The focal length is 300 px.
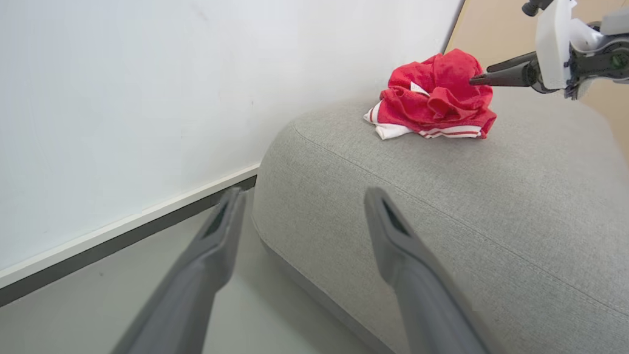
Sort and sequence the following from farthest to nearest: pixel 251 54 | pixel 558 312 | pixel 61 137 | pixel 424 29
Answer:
pixel 424 29 > pixel 251 54 > pixel 61 137 > pixel 558 312

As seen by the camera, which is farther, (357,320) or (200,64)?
(200,64)

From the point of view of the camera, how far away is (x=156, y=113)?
1.662 feet

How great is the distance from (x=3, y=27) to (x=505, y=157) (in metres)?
0.657

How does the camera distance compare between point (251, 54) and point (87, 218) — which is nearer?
point (87, 218)

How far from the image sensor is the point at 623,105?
1.184m

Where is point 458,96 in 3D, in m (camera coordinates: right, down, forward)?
(0.204, -0.114, 0.427)

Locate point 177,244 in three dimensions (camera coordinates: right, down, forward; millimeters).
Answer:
(-296, 146, 621)

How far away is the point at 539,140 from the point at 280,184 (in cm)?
42.3

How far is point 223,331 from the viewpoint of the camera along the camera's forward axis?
19.52 inches

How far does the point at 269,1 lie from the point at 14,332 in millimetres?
726

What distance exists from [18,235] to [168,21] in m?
0.409

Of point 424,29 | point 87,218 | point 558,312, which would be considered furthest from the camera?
point 424,29

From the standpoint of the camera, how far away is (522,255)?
322 millimetres

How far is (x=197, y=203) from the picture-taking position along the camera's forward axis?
695 mm

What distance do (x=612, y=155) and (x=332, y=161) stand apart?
507 mm

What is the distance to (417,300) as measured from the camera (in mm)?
72

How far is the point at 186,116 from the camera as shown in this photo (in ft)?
1.834

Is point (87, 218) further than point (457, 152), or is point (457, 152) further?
point (87, 218)

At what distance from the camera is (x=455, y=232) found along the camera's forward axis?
34.7 centimetres

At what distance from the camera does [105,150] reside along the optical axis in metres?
0.464

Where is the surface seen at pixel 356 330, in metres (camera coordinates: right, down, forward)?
(0.068, 0.249, 0.481)

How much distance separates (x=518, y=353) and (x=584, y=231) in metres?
0.156
